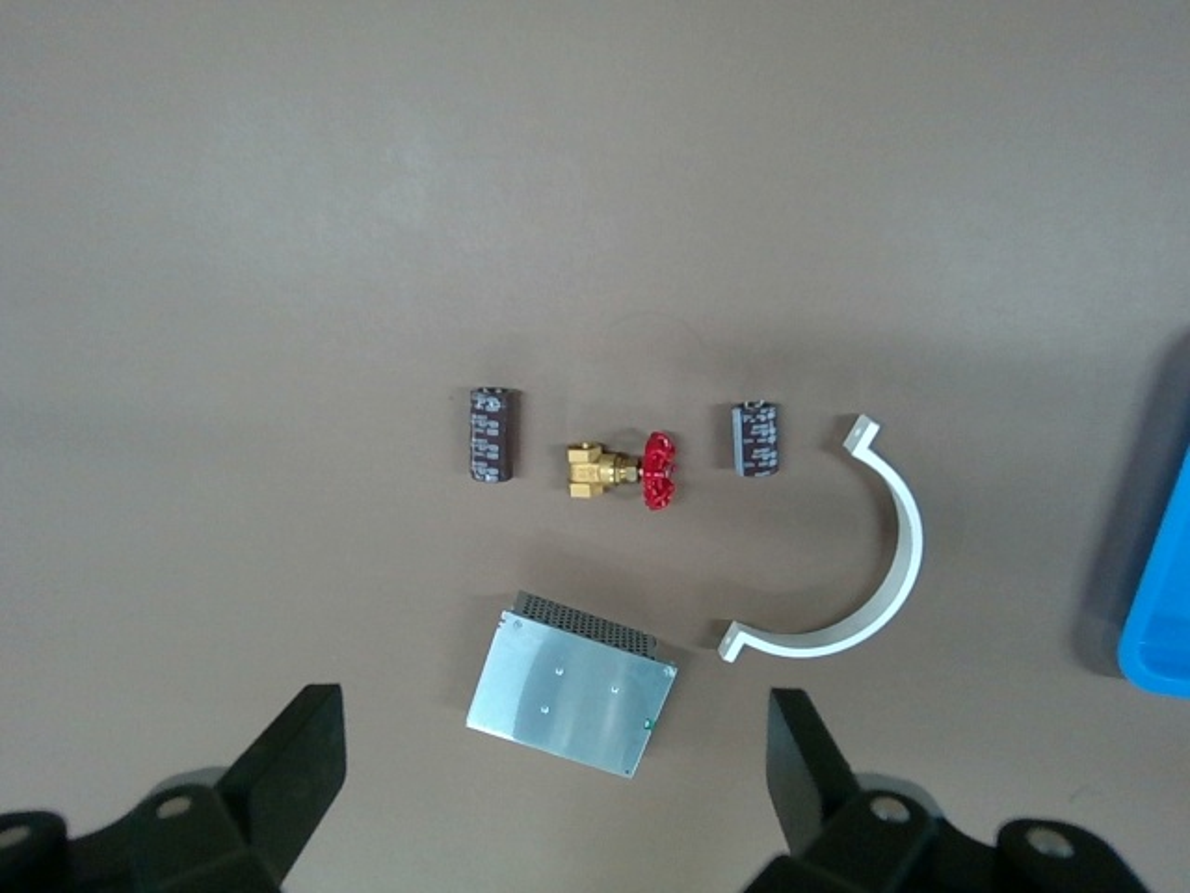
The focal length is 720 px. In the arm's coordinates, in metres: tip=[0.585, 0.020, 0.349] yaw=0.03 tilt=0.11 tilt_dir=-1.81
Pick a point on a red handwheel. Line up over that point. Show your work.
Red handwheel: pixel (659, 488)
Where the gripper would land: (600, 450)
Error right in the image ≈ 0.038 m
Error up in the image ≈ -0.022 m
Image right, in the arm's axes = (cos(yaw), sin(yaw)) = (cos(0.03), sin(0.03)) = (1.000, 0.030)
Image up, in the arm's axes = (-sin(yaw), cos(yaw)) = (-0.030, 1.000)
Move = error right × image right + error up × image up = 0.038 × (1.000, 0.030) + (-0.022) × (-0.030, 1.000) = (0.039, -0.021) m
Target = tip + move = (0.585, 0.020) + (0.039, -0.021) = (0.624, -0.001) m
Length of the move = √(0.039² + (-0.021)²) = 0.044 m
Lined up before moving (within 0.02 m)? 0.044 ≥ 0.02, so no
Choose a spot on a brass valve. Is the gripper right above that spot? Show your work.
Brass valve: pixel (597, 469)
Where the gripper would land: (600, 450)
Error right in the image ≈ -0.002 m
Error up in the image ≈ -0.012 m
Image right, in the arm's axes = (cos(yaw), sin(yaw)) = (cos(0.03), sin(0.03)) = (1.000, 0.030)
Image up, in the arm's axes = (-sin(yaw), cos(yaw)) = (-0.030, 1.000)
Move = error right × image right + error up × image up = -0.002 × (1.000, 0.030) + (-0.012) × (-0.030, 1.000) = (-0.002, -0.012) m
Target = tip + move = (0.585, 0.020) + (-0.002, -0.012) = (0.583, 0.008) m
Length of the move = √((-0.002)² + (-0.012)²) = 0.012 m
Lined up (within 0.02 m)? 0.012 < 0.02, so yes
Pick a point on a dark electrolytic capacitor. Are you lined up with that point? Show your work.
Dark electrolytic capacitor: pixel (753, 419)
Where the gripper would land: (600, 450)
Error right in the image ≈ 0.102 m
Error up in the image ≈ 0.021 m
Image right, in the arm's axes = (cos(yaw), sin(yaw)) = (cos(0.03), sin(0.03)) = (1.000, 0.030)
Image up, in the arm's axes = (-sin(yaw), cos(yaw)) = (-0.030, 1.000)
Move = error right × image right + error up × image up = 0.102 × (1.000, 0.030) + 0.021 × (-0.030, 1.000) = (0.101, 0.024) m
Target = tip + move = (0.585, 0.020) + (0.101, 0.024) = (0.686, 0.044) m
Length of the move = √(0.101² + 0.024²) = 0.104 m
Lined up (within 0.02 m)? 0.104 ≥ 0.02, so no
